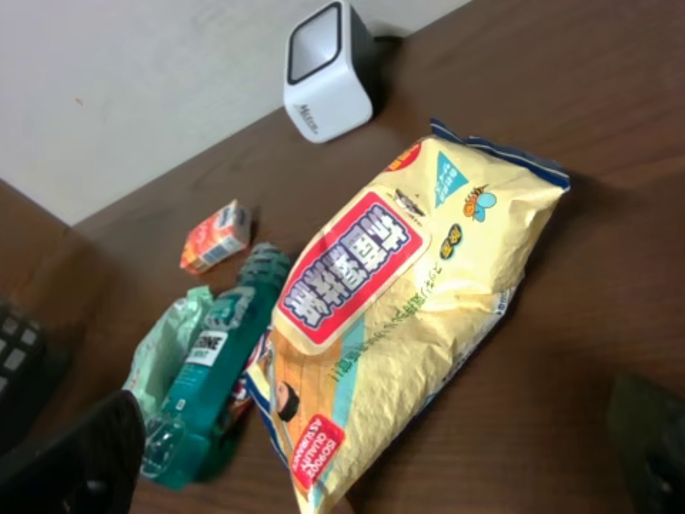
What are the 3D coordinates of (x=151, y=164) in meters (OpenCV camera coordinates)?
(-0.331, -0.161, 0.820)

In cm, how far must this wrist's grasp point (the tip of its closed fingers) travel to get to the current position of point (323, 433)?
11.2

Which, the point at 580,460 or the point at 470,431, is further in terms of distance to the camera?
the point at 470,431

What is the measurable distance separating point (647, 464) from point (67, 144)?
0.951m

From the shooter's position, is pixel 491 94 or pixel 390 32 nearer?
pixel 491 94

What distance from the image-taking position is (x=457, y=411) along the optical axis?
0.729 feet

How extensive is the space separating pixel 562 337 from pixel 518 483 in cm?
6.8

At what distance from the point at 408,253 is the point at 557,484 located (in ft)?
0.414

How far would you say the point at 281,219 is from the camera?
45.4cm

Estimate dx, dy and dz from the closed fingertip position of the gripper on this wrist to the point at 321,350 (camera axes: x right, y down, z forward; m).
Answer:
(-0.014, 0.011, 0.130)

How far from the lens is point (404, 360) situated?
0.697 feet

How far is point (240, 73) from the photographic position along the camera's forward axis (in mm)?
643

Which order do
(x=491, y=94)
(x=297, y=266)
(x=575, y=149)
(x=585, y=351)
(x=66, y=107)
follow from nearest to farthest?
1. (x=585, y=351)
2. (x=297, y=266)
3. (x=575, y=149)
4. (x=491, y=94)
5. (x=66, y=107)

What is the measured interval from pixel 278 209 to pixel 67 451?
40.7 centimetres

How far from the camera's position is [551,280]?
234 millimetres

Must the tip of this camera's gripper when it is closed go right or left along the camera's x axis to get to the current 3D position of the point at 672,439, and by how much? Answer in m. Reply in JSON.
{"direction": "right", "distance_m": 0.050}

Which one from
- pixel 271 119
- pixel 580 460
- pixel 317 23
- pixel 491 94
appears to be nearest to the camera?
pixel 580 460

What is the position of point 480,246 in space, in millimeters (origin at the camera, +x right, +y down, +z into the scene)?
(66, -5, 217)

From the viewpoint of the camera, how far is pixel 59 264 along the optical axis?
2.862 ft

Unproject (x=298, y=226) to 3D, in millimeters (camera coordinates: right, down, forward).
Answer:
(-39, -28, 426)

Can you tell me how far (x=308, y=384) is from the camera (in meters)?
0.211

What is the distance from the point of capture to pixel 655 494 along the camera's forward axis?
80 mm

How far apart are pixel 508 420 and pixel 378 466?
6.9 cm

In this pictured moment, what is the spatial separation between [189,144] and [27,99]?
0.885 feet

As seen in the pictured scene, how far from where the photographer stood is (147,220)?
2.334 ft

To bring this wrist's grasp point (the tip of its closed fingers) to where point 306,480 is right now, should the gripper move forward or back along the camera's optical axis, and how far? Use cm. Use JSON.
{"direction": "forward", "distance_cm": 9.7}

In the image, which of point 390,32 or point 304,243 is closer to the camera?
point 304,243
